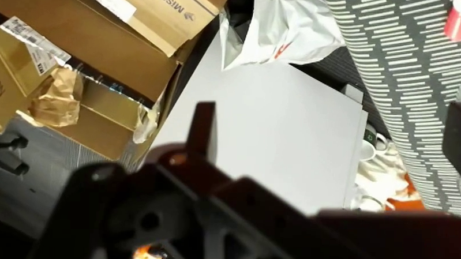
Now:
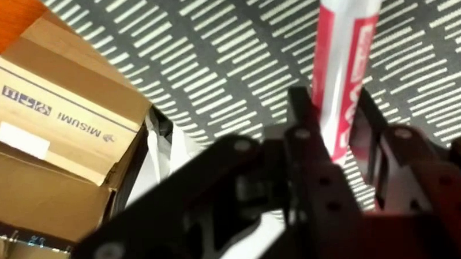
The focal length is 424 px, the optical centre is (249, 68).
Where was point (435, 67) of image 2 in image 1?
out of view
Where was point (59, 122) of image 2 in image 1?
out of view
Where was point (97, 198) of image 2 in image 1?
[166, 66]
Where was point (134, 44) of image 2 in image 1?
out of view
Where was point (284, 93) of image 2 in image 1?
out of view
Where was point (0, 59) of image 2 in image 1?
out of view
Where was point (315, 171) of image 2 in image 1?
on the gripper
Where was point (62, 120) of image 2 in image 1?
out of view
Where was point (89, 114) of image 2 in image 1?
out of view
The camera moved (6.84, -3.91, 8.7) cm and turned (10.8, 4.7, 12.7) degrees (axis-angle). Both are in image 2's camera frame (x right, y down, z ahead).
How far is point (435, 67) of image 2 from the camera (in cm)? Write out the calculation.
In image 1: out of view, so can't triangulate
Estimated depth ~ 20.6 cm
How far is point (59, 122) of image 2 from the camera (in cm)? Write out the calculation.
In image 1: out of view, so can't triangulate
Estimated depth ~ 85.8 cm
